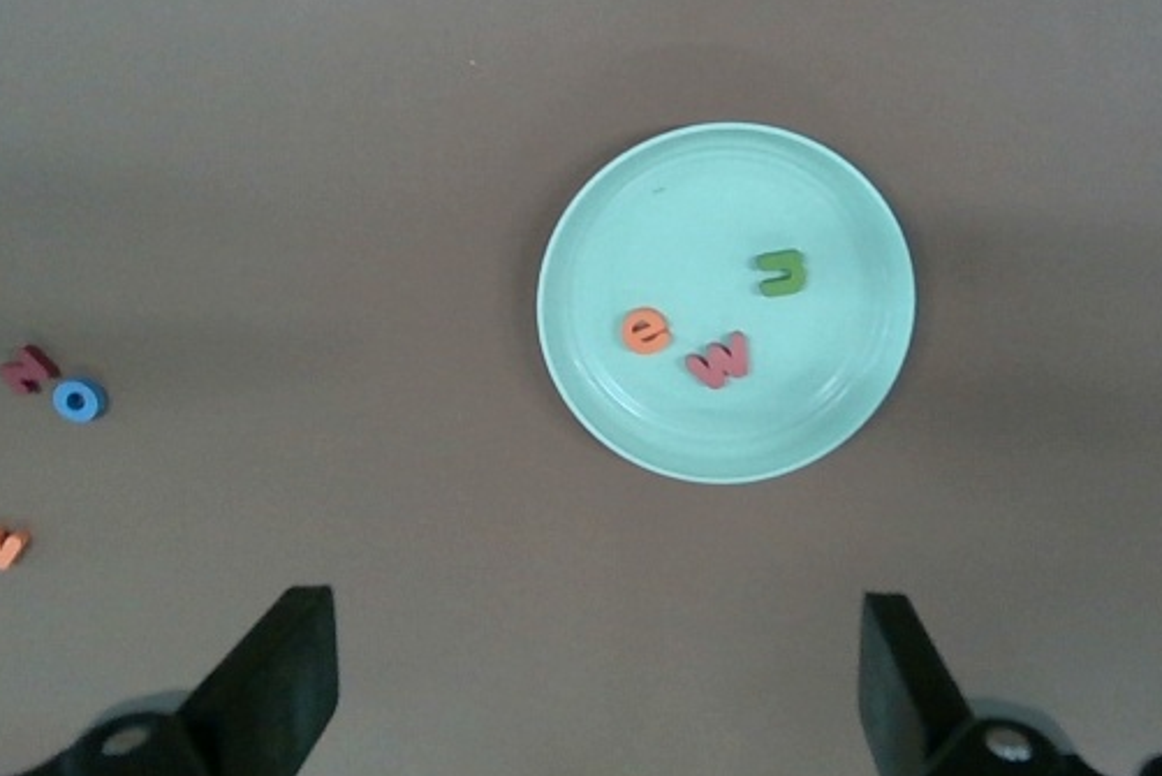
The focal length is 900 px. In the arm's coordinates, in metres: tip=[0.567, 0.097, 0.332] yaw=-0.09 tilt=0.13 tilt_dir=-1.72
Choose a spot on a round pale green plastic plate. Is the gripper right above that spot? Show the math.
Round pale green plastic plate: pixel (667, 230)
Where the gripper would land: (643, 248)
Gap right in the image ≈ 0.014 m
Gap up in the image ≈ 0.010 m
Image right, in the arm's axes = (cos(yaw), sin(yaw)) = (cos(-0.09), sin(-0.09)) = (0.996, -0.090)
Image up, in the arm's axes = (-sin(yaw), cos(yaw)) = (0.090, 0.996)
Move = gap right × image right + gap up × image up = 0.014 × (0.996, -0.090) + 0.010 × (0.090, 0.996) = (0.015, 0.009) m
Goal = tip + move = (0.567, 0.097) + (0.015, 0.009) = (0.582, 0.106) m
Length of the move = √(0.015² + 0.009²) = 0.017 m
Lined up (within 0.02 m)? 0.017 < 0.02, so yes
